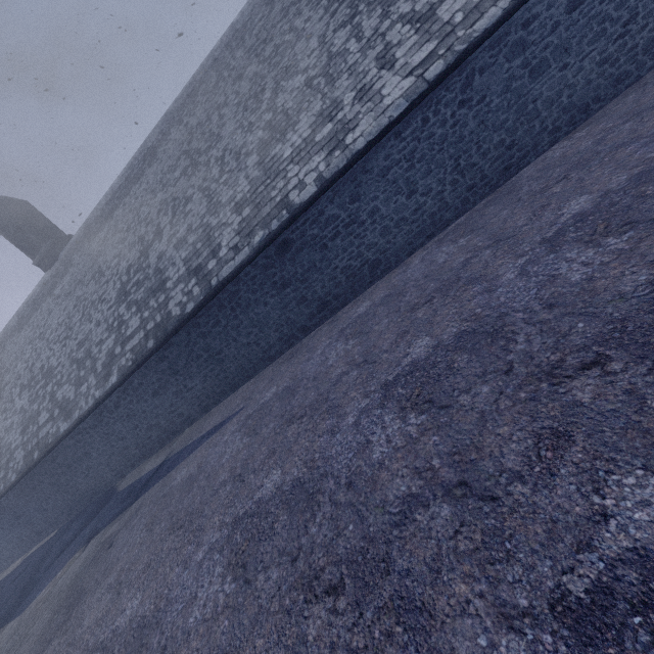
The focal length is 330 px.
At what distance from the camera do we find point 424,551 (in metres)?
2.91

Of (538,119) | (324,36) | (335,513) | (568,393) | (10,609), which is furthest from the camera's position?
(10,609)

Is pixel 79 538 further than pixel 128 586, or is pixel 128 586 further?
pixel 79 538

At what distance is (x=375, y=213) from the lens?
8383 mm

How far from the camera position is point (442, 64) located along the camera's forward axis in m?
6.89

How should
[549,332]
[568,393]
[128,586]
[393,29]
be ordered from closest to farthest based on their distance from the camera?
[568,393] → [549,332] → [128,586] → [393,29]

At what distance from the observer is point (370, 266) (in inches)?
354

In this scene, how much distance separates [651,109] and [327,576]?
882 centimetres

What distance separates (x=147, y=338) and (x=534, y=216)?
10.9 metres

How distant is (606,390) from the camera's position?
2.83 metres

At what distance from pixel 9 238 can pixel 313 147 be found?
16.9 m

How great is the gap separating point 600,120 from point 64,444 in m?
19.2

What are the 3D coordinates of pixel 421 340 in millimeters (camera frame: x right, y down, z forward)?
(1568, 229, 5426)

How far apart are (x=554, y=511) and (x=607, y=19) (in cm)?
941

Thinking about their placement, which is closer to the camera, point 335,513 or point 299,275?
point 335,513

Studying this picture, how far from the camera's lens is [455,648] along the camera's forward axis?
228 cm

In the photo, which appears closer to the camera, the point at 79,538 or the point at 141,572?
the point at 141,572

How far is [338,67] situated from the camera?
8.52 m

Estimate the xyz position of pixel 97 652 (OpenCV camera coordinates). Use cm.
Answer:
(-377, 534, 537)

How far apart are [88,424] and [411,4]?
16279 mm

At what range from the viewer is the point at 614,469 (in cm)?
239

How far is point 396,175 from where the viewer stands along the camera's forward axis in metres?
7.97

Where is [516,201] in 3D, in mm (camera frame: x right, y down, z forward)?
(3911, -2582, 6746)
